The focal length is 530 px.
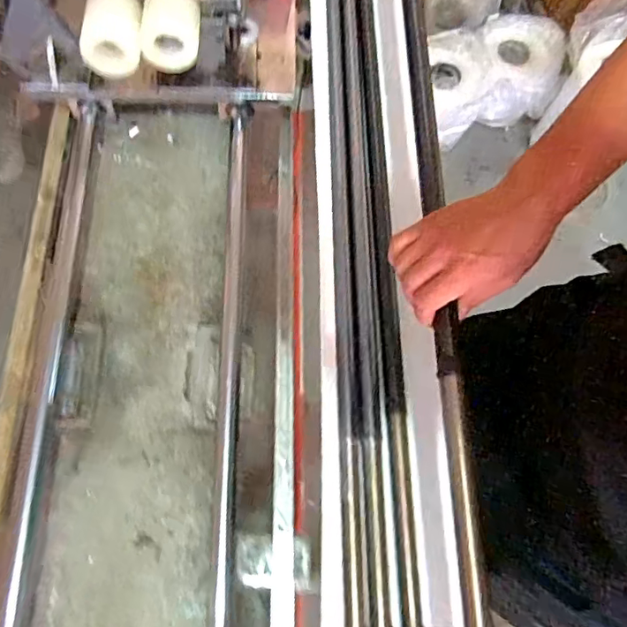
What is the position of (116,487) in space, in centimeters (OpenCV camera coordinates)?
(-25.5, 22.4, 65.6)

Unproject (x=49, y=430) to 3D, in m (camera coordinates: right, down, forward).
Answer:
(-0.350, 0.154, 0.663)

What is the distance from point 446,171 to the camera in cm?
188.0

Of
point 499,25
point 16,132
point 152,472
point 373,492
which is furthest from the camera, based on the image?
point 499,25

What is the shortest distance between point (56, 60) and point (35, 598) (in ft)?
2.354

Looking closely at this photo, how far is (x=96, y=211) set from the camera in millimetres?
787

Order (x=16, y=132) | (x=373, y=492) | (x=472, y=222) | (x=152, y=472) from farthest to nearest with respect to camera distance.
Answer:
1. (x=16, y=132)
2. (x=152, y=472)
3. (x=373, y=492)
4. (x=472, y=222)

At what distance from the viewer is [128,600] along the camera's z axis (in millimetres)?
619

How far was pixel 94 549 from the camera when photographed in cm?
62.9

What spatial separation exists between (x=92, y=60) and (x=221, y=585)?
0.672 m

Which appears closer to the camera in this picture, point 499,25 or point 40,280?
point 40,280

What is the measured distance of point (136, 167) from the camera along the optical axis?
83.1 cm

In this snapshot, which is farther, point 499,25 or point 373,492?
point 499,25

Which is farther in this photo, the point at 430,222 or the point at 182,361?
the point at 182,361

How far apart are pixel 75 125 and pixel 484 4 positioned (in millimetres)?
1803

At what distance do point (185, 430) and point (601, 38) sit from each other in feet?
5.250

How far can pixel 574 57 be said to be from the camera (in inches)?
63.77

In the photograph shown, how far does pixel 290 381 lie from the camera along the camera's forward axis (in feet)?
2.421

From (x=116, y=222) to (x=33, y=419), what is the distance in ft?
1.042

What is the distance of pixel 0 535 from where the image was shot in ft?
2.011

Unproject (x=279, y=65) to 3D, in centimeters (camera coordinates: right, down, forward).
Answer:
(-5.4, -37.9, 80.7)

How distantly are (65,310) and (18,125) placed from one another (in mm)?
1196

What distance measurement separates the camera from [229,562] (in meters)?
0.679
